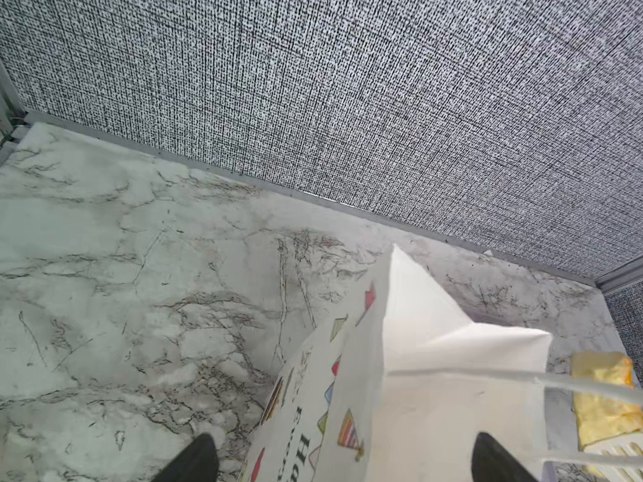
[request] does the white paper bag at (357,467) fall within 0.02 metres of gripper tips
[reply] yes
